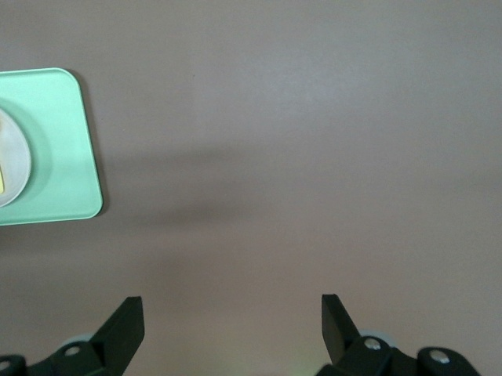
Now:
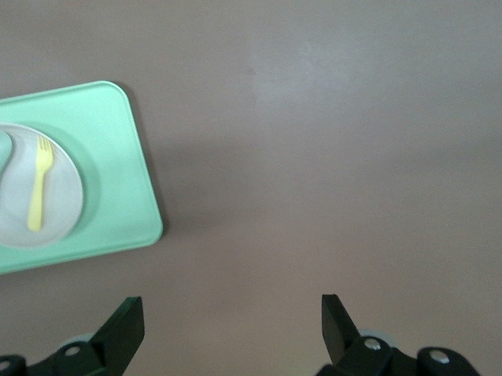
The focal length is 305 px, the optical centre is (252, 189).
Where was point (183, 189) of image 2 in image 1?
[123, 172]
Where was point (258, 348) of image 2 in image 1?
[183, 324]
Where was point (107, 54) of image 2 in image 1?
[63, 44]
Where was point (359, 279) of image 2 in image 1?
[279, 271]
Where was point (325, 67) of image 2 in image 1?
[256, 76]
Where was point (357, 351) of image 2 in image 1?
on the gripper
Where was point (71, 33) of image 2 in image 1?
[32, 22]
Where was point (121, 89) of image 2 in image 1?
[74, 77]
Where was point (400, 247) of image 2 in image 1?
[317, 246]
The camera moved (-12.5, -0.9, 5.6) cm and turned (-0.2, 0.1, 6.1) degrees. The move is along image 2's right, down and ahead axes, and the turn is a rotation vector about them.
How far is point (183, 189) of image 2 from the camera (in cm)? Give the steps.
In image 1: (123, 172)
Lens distortion: small
With the camera's turn undone = (123, 172) rotated by (0.2, -0.1, -6.1) degrees = (121, 185)
Disparity in x = 121 - 183 = -62 px
Pixels from centre = 121 - 252 = -131 px
Depth = (focal length × move right - pixels from centre × move ahead) / disparity = (305 × (-12.5) - (-131) × 5.6) / (-62) = (-3812.5 - (-733.6)) / (-62) = -3078.9 / (-62) = 49.7 cm
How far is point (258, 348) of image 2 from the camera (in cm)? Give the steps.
In image 1: (183, 324)
Lens distortion: small
With the camera's turn undone = (183, 324) rotated by (0.2, -0.1, -6.1) degrees = (197, 329)
Disparity in x = 197 - 258 = -61 px
Pixels from centre = 197 - 252 = -55 px
Depth = (focal length × move right - pixels from centre × move ahead) / disparity = (305 × (-12.5) - (-55) × 5.6) / (-61) = (-3812.5 - (-308)) / (-61) = -3504.5 / (-61) = 57.5 cm
